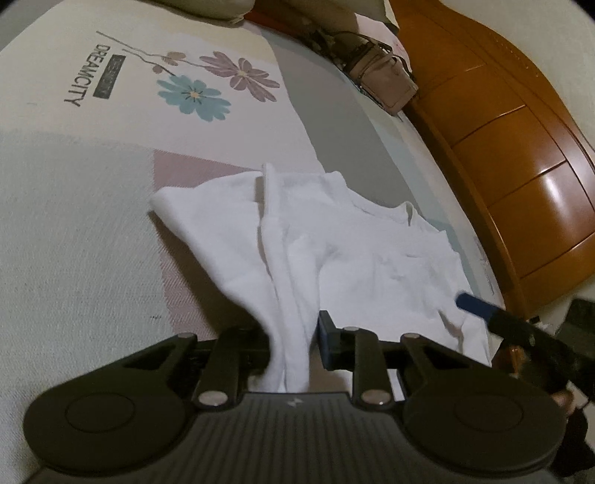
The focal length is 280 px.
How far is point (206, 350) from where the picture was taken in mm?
91

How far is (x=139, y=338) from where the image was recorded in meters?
0.10

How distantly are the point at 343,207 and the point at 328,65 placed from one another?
518mm

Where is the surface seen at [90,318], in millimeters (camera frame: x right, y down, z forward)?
(-88, 29, 93)

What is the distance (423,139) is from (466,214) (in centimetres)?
32.5

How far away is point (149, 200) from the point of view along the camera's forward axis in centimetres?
13.8

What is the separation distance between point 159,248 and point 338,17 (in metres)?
0.78

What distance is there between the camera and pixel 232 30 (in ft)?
1.10

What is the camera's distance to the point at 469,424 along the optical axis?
4.5 cm

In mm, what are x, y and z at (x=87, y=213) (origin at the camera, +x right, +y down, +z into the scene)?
(-103, -19, 110)

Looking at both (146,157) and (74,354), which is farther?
(146,157)

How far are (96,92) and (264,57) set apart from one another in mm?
290

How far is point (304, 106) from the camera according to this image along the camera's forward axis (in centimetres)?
33.5

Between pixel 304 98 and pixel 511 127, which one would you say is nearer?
pixel 304 98

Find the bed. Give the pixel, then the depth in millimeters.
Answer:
(74, 242), 100 millimeters

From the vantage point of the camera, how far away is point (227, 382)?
6.8 cm

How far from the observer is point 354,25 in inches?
22.84

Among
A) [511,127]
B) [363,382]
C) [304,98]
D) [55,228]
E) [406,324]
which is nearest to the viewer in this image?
[363,382]

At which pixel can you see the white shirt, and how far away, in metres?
[357, 254], 0.207 metres
